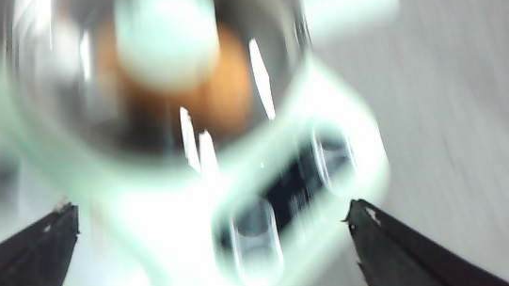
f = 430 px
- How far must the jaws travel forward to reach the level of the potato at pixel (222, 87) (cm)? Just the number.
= 12
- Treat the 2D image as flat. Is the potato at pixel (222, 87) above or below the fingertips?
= above
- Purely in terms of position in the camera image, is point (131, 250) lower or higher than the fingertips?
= lower
